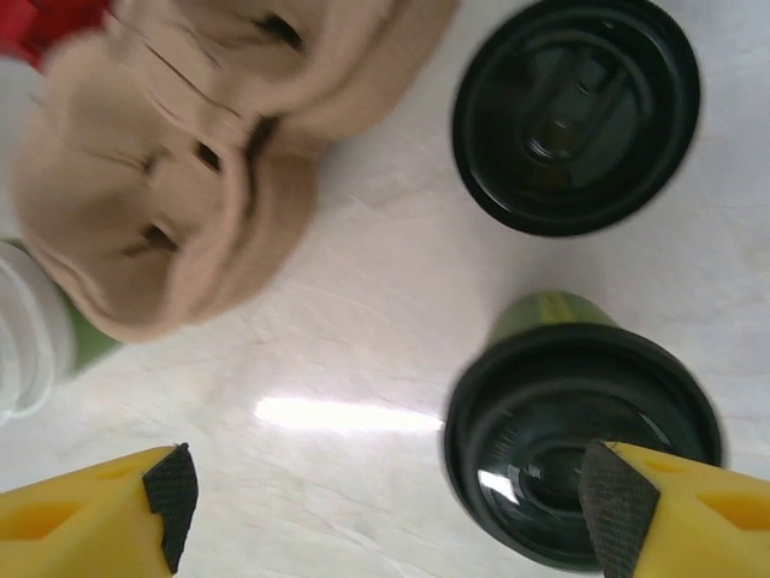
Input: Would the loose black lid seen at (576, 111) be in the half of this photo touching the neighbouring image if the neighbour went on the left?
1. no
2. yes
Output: 1
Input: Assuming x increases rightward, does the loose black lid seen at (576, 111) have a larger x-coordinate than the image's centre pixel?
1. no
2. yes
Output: 2
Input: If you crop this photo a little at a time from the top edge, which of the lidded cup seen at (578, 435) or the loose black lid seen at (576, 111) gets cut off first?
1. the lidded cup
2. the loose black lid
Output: 2
